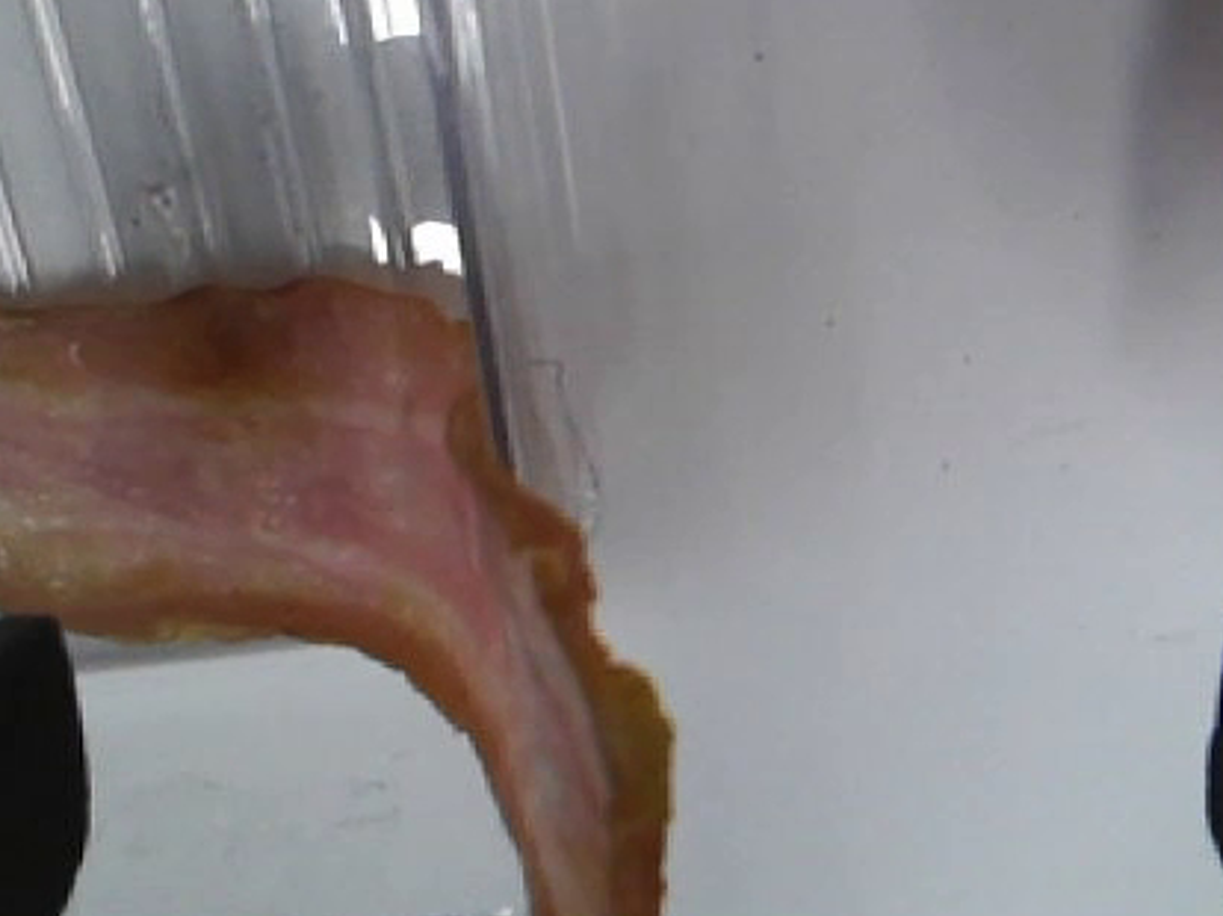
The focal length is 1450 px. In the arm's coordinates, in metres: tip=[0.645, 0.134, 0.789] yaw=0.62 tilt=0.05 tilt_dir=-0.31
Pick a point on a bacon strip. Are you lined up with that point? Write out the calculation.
Bacon strip: at (273, 465)
Spot straight below the gripper: (646, 711)
Error right in the picture: about -0.041 m
Error up in the picture: about -0.005 m, after correcting for the viewing angle (in raw pixels, the point is above the landing spot)
Picture right, in the arm's axes = (cos(yaw), sin(yaw)) = (cos(0.62), sin(0.62)) = (0.814, 0.581)
Picture up, in the arm's axes = (-sin(yaw), cos(yaw)) = (-0.581, 0.814)
Move = error right * picture right + error up * picture up = -0.041 * (0.814, 0.581) + (-0.005) * (-0.581, 0.814) = (-0.030, -0.028) m
Target = tip + move = (0.645, 0.134) + (-0.030, -0.028) = (0.615, 0.106) m
Length of the move = sqrt((-0.030)^2 + (-0.028)^2) = 0.041 m
Lined up (within 0.02 m)? 0.041 >= 0.02, so no
